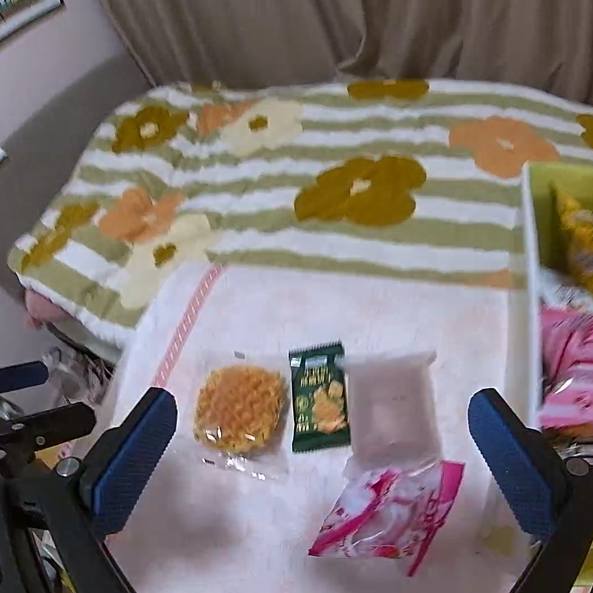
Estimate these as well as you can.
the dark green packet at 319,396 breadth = 0.047 metres
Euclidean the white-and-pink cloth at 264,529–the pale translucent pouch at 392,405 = 0.151 metres
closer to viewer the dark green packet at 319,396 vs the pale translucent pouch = The pale translucent pouch
